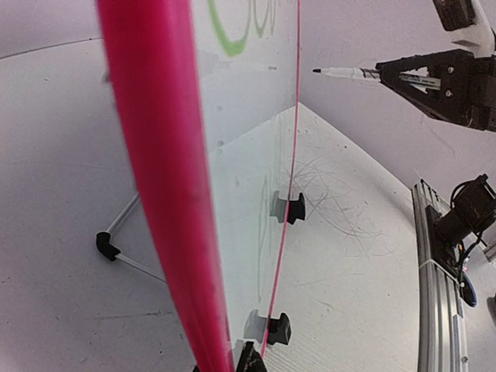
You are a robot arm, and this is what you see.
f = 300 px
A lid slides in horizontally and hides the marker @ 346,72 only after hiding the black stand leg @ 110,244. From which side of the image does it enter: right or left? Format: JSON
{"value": "left"}
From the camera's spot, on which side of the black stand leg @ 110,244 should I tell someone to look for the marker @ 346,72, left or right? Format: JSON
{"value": "right"}
